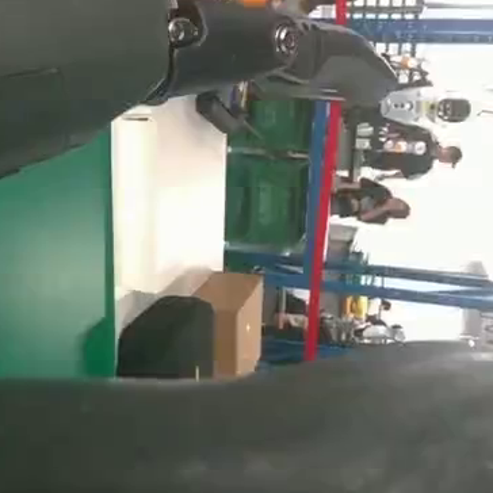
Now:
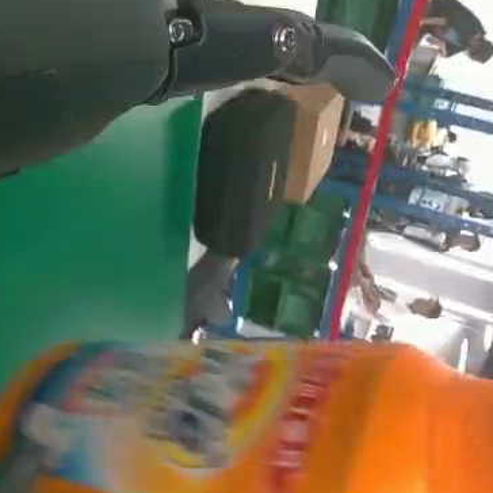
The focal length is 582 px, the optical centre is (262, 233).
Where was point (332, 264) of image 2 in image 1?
hidden
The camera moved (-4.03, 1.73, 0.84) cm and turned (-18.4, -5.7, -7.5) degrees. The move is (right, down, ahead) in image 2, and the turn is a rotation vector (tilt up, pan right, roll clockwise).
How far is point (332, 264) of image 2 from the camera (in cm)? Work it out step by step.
Same point in image 1: hidden, so can't triangulate
Depth ≈ 332.4 cm
